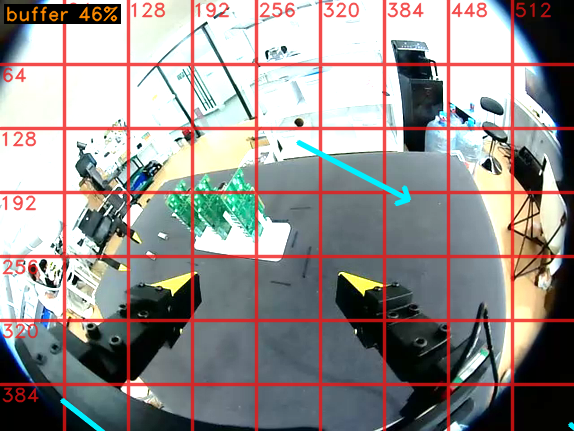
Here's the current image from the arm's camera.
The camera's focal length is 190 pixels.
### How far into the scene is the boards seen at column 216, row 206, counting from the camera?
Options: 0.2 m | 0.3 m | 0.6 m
0.3 m

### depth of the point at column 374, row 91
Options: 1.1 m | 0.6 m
1.1 m

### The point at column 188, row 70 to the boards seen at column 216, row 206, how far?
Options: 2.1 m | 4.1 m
4.1 m

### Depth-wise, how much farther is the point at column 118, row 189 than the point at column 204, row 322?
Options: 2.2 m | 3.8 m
2.2 m

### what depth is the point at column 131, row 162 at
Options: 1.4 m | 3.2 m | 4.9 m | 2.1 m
3.2 m

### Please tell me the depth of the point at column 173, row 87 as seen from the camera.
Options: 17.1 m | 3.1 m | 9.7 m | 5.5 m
3.1 m

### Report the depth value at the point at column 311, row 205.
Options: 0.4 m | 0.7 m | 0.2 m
0.4 m

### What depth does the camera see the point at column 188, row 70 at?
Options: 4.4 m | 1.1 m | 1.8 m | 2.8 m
2.8 m

